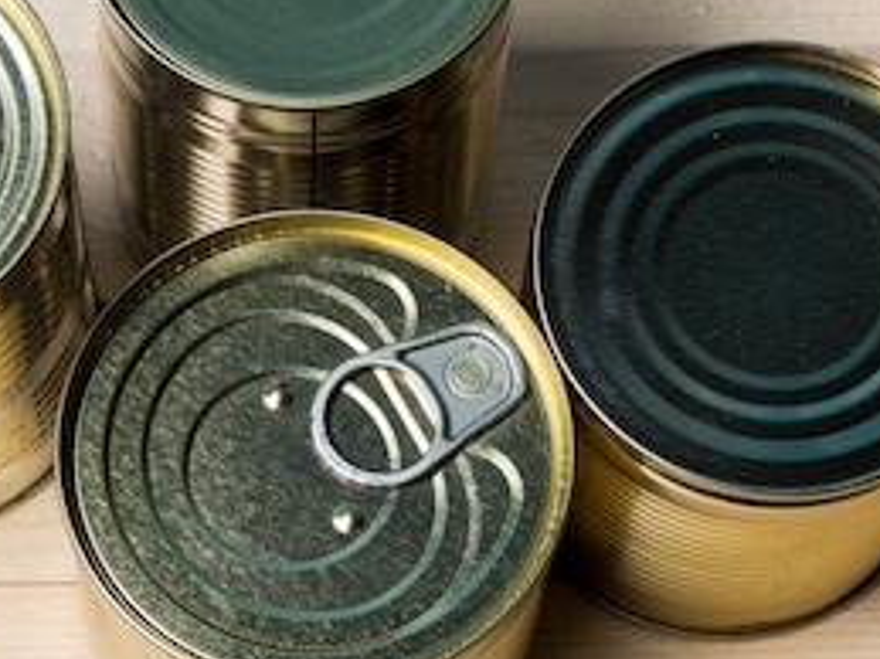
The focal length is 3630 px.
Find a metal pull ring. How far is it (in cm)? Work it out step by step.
Location: (443, 385)
Edge pixels: (317, 453), (518, 354)
Span in the image = √((518 - 317)² + (453 - 354)²) = 224 px
Actual span ≈ 3.4 cm
Depth = focal length · actual span / span in the image = 3630 · 3.4 / 224 = 55.1 cm
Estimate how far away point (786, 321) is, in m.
0.563
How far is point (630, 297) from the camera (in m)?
0.564
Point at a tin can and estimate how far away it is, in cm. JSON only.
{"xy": [317, 504], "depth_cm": 54.6}
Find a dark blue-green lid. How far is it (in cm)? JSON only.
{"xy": [776, 270], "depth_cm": 56.7}
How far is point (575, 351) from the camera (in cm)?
55.9
